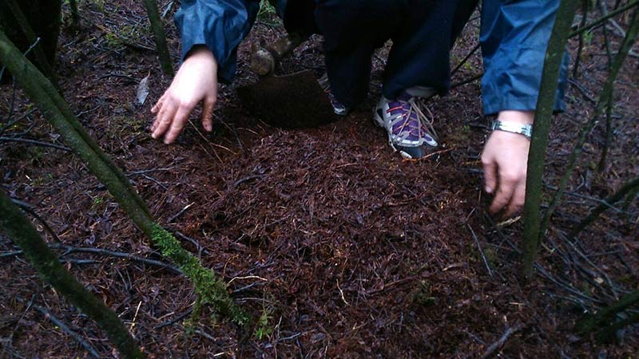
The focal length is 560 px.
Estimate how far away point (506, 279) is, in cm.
93.9
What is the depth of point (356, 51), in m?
1.250
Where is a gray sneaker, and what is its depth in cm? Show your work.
Position in the image: (408, 122)
Opposite edges: (399, 95), (419, 157)
Size in pixels = √((419 − 399)² + (157 − 95)²) = 65 px
True size ≈ 14.3 cm
Depth = focal length × true size / size in pixels = 560 × 14.3 / 65 = 123.2 cm
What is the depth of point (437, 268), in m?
0.932
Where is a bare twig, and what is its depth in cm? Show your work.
Position in the image: (480, 250)
Opposite edges: (467, 222), (491, 276)
Size in pixels = √((491 − 467)² + (276 − 222)²) = 59 px
True size ≈ 10.0 cm
Depth = focal length × true size / size in pixels = 560 × 10.0 / 59 = 94.9 cm
